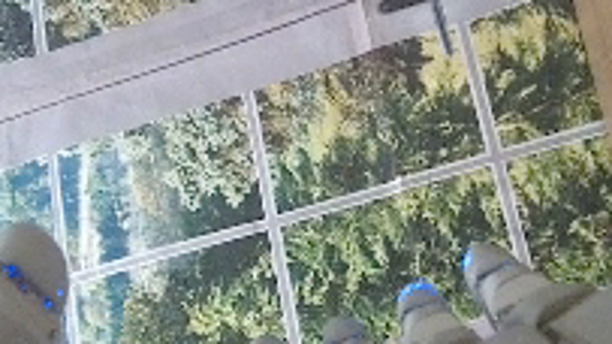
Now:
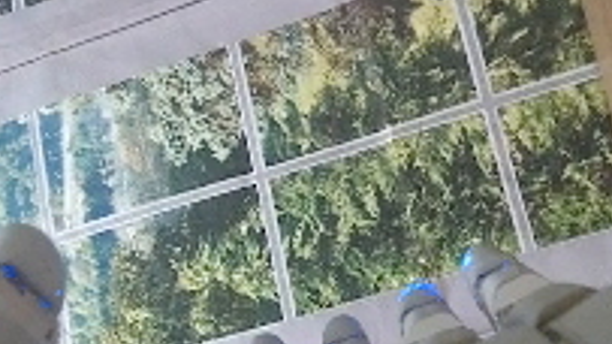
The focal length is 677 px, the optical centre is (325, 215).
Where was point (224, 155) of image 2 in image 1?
[237, 201]
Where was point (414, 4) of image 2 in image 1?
[425, 58]
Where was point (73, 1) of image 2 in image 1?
[95, 47]
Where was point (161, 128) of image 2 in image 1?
[176, 173]
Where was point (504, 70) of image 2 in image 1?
[513, 125]
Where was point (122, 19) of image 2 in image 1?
[142, 65]
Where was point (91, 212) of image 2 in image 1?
[106, 254]
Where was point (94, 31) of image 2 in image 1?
[114, 76]
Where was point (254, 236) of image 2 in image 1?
[265, 282]
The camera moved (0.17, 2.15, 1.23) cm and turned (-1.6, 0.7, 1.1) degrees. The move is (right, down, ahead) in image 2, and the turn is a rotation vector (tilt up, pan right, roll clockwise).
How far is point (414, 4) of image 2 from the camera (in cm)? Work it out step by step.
In image 1: (425, 58)
Lens distortion: small, but non-square pixels can throw off triangulation
Depth by eye ≈ 56.8 cm
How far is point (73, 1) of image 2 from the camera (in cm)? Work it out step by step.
In image 1: (95, 47)
Lens distortion: small, but non-square pixels can throw off triangulation
Depth by eye ≈ 63.1 cm
